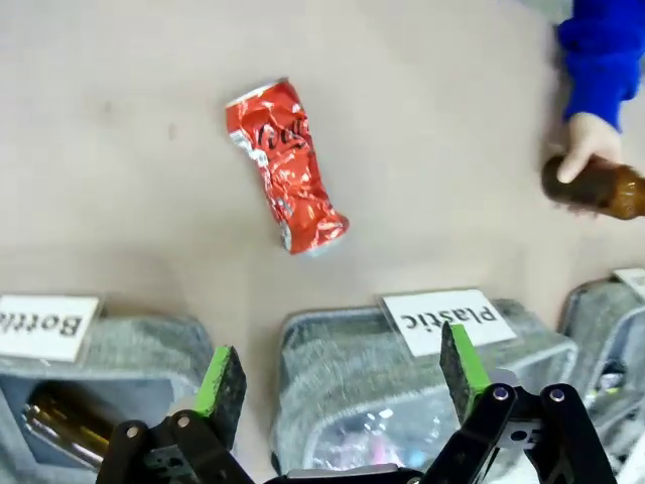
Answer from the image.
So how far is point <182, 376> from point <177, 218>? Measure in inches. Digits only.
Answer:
4.8
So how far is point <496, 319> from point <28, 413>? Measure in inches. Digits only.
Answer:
17.5
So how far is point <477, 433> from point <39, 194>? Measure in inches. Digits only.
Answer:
12.8
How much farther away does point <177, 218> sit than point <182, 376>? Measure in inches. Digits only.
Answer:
1.9
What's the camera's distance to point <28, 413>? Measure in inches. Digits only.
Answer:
8.7
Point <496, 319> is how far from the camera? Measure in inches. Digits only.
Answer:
12.5
